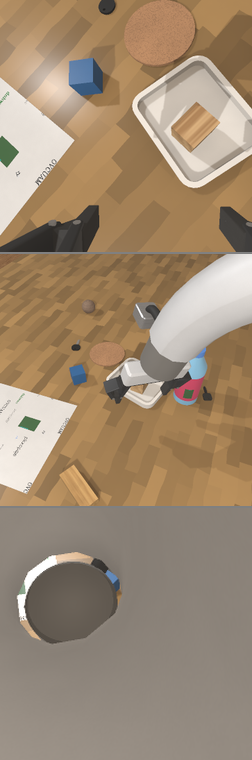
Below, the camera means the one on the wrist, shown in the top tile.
The in-plane displacement between the gripper axis and the coaster amounts to 0.008 m right and 0.196 m up.
As shown by the wrist cam, the gripper reaches the tray in aim by moving up.
Of the key and the block at x=193, y=127, the manipulator's fingertips sit nearer to the block.
Relative to the jaws, the side-to-side position of the tray is 0.077 m right.
The coaster lies ahead of the gripper tips, along the gripper axis, by 0.133 m.
To be level with the tray, the gripper must still advance 0.099 m.
